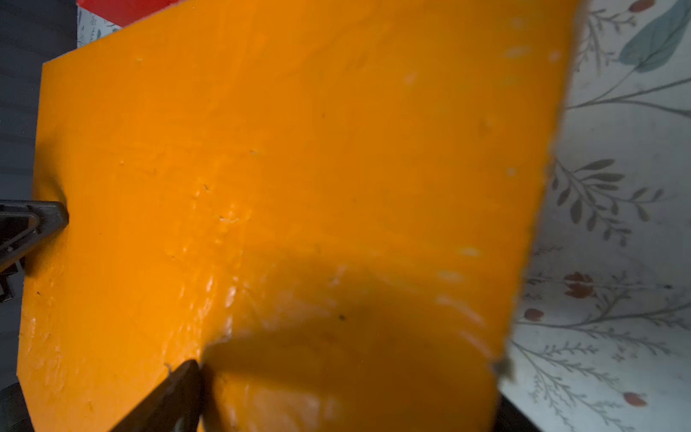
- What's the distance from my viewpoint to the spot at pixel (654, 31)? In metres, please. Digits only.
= 0.138
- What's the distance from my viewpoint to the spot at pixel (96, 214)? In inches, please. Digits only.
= 5.8
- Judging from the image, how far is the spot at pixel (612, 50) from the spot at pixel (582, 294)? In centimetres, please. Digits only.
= 11.1
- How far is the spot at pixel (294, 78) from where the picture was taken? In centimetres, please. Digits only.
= 7.1
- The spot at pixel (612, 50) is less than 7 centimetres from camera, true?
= nope
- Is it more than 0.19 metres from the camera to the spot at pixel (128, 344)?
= nope
